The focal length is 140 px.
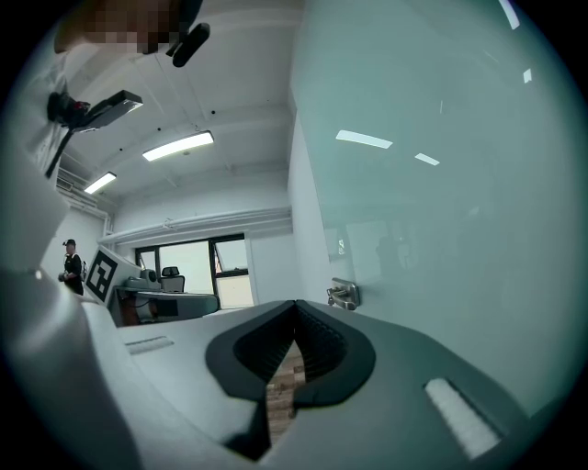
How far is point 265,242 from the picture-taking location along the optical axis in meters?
2.598

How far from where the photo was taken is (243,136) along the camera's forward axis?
193.8 centimetres

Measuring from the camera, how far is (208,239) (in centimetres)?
263.2

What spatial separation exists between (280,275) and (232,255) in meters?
1.083

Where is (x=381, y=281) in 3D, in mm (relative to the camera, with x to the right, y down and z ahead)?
(207, 120, 293)

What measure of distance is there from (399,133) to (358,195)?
0.584 ft

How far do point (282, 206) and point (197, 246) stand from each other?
2.044 meters

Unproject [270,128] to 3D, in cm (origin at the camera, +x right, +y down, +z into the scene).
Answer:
(-41.9, -168.3, 190.4)

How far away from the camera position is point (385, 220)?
0.273 m

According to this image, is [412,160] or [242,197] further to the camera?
[242,197]

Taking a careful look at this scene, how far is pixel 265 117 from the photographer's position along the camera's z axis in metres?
1.643

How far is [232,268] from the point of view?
265.1 cm

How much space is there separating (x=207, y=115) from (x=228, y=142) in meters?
0.587

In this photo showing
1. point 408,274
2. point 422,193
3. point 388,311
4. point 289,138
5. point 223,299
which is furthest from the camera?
point 223,299

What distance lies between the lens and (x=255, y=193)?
103.43 inches

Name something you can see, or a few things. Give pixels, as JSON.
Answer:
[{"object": "window", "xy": [197, 266]}, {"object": "door", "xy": [442, 184]}]

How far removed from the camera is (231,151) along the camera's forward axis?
2187mm

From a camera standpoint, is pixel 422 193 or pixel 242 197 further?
pixel 242 197
